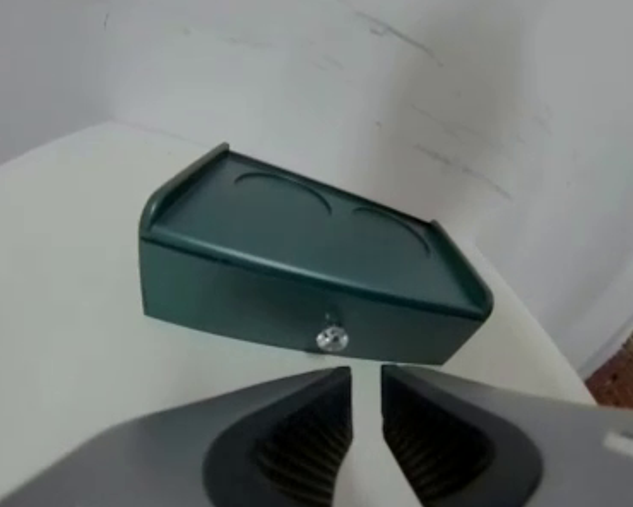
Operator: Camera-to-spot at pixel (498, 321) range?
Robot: 31.0 cm.
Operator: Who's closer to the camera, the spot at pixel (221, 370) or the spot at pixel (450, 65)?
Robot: The spot at pixel (221, 370).
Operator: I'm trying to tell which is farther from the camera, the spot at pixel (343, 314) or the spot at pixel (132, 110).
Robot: The spot at pixel (132, 110).
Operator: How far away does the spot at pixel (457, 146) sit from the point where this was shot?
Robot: 41.9 cm.
